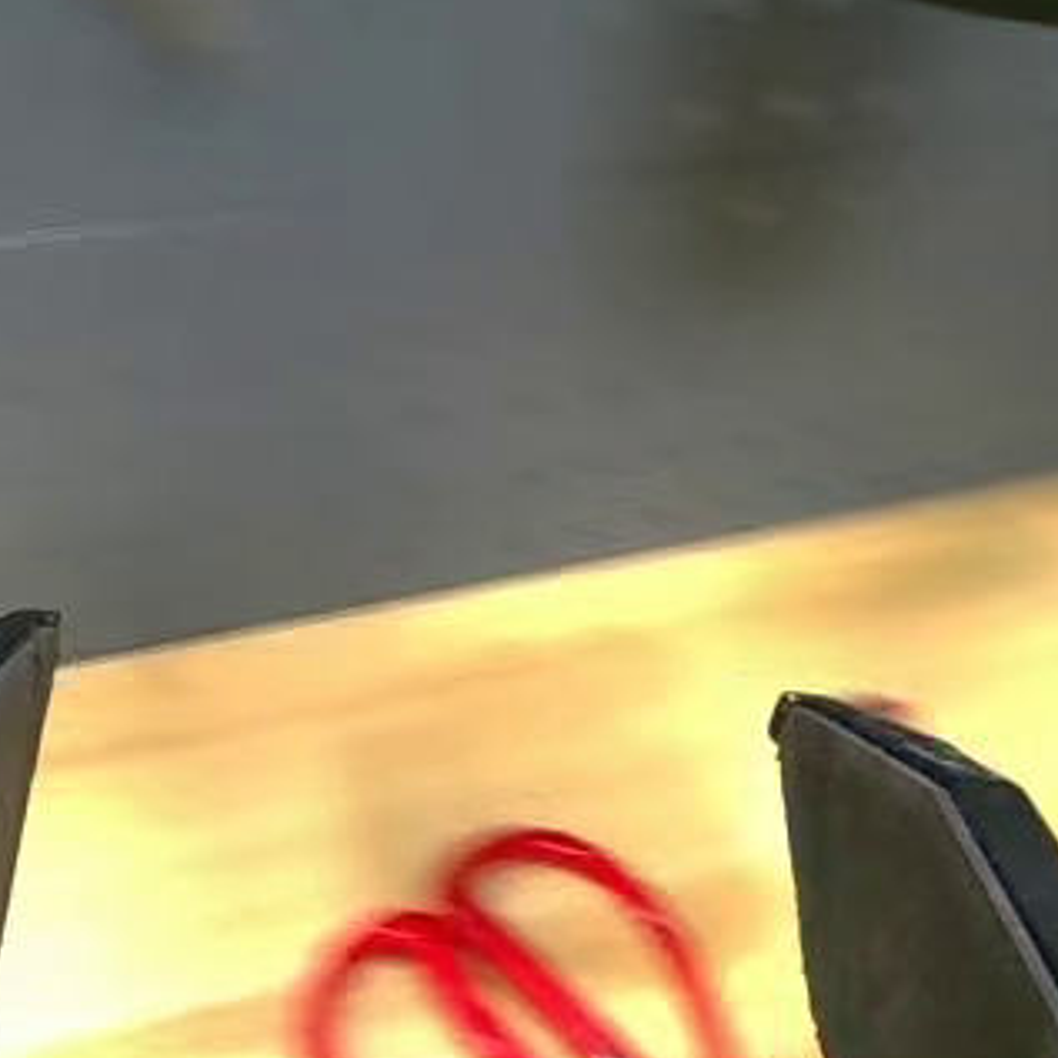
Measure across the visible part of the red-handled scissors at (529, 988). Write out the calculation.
True size ≈ 8.6 cm
Edge pixels: (353, 932), (740, 1056)
Size in pixels = √((740 − 353)² + (1056 − 932)²) = 406 px
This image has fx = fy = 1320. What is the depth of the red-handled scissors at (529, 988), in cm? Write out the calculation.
Depth = focal length × true size / size in pixels = 1320 × 8.6 / 406 = 28.0 cm
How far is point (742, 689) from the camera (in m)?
0.345
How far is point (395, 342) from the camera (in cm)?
29.5
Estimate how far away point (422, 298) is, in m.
0.289
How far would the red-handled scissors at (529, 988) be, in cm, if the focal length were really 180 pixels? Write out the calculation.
Depth = focal length × true size / size in pixels = 180 × 8.6 / 406 = 3.8 cm
